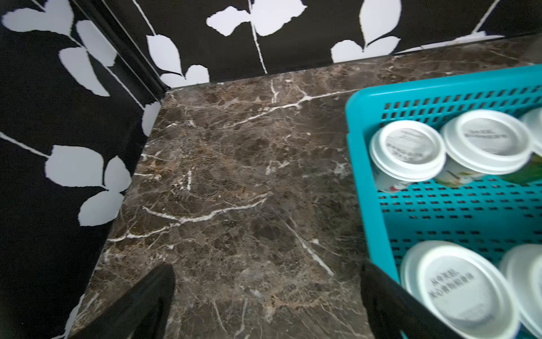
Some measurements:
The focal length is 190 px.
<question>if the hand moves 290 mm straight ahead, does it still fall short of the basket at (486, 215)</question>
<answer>No.</answer>
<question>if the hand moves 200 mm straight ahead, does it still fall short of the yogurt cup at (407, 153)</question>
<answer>No.</answer>
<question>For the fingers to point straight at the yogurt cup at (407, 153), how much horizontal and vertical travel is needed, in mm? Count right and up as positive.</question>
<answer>[162, 0]</answer>
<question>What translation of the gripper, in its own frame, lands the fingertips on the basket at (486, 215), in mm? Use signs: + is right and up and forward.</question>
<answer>[270, -70, 118]</answer>
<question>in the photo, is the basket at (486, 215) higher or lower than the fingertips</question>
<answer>Higher.</answer>
